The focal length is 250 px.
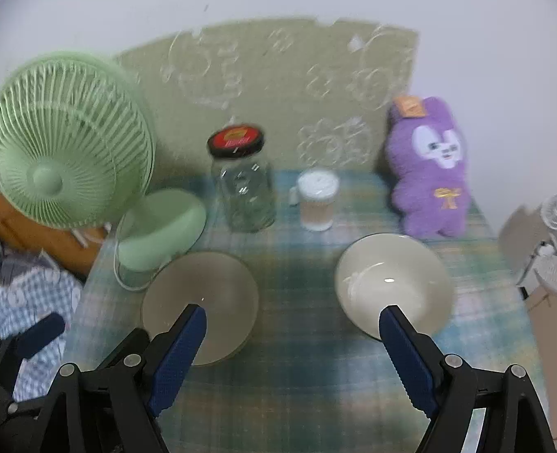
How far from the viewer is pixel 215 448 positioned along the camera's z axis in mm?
176

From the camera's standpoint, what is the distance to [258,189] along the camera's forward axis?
0.310 m

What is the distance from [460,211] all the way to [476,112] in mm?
207

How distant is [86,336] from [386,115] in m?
0.575

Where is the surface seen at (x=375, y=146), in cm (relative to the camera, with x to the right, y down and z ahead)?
(16.6, -14.1, 40.4)

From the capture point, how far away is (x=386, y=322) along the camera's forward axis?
0.318 ft

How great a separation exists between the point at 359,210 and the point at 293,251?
131mm

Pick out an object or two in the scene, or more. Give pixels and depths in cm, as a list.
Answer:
- purple plush [433,164]: 29.3 cm
- plaid tablecloth [294,390]: 21.9 cm

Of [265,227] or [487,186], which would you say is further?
[487,186]

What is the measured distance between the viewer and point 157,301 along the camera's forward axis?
9.29 inches

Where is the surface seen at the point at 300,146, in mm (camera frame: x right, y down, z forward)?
(36, -137, 416)

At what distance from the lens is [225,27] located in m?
0.269

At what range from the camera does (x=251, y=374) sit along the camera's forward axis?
234 millimetres

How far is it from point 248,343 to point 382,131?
378 millimetres

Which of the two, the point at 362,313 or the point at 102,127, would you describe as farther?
the point at 362,313

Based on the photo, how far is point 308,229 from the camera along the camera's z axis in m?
0.367

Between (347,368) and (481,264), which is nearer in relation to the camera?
(347,368)

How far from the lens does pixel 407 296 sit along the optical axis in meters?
0.250
